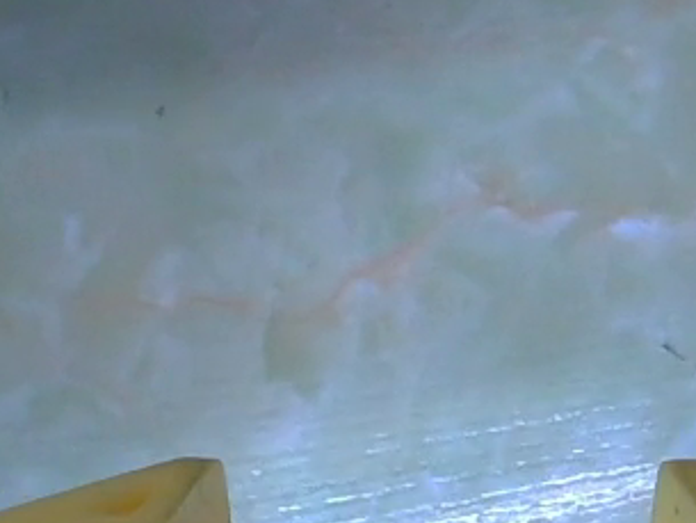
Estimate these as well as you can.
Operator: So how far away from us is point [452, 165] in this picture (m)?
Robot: About 0.193 m from the camera.
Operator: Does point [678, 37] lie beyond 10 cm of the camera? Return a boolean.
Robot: True
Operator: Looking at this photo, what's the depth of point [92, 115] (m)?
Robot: I'd say 0.177 m.
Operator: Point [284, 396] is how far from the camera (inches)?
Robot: Approximately 7.6 in.
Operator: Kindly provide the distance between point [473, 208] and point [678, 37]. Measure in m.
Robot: It's about 0.064 m.
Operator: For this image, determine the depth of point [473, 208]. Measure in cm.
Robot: Roughly 19.6 cm from the viewpoint.
